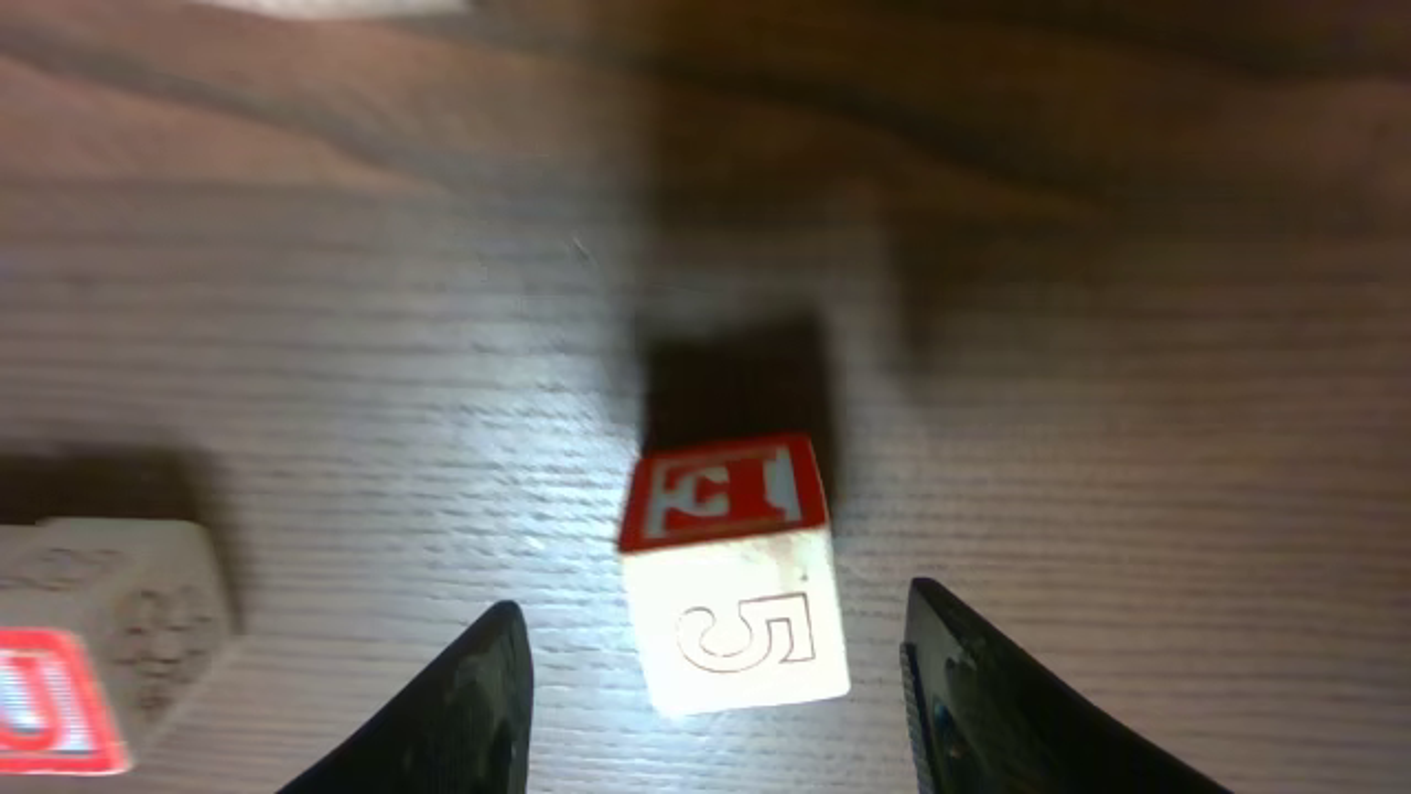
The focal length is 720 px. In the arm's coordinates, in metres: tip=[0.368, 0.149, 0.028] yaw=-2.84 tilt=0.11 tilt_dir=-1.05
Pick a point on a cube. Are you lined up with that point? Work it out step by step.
Cube: at (733, 578)
Spot straight below the gripper: (698, 630)
Error right in the picture ≈ 0.005 m
Error up in the picture ≈ 0.008 m
Picture right, in the arm's axes = (cos(yaw), sin(yaw)) = (cos(-2.84), sin(-2.84)) = (-0.955, -0.297)
Picture up, in the arm's axes = (-sin(yaw), cos(yaw)) = (0.297, -0.955)
Move = error right × picture right + error up × picture up = 0.005 × (-0.955, -0.297) + 0.008 × (0.297, -0.955) = (-0.002, -0.009) m
Target = tip + move = (0.368, 0.149) + (-0.002, -0.009) = (0.366, 0.140) m
Length of the move = √((-0.002)² + (-0.009)²) = 0.009 m
Lined up (within 0.02 m)? 0.009 < 0.02, so yes
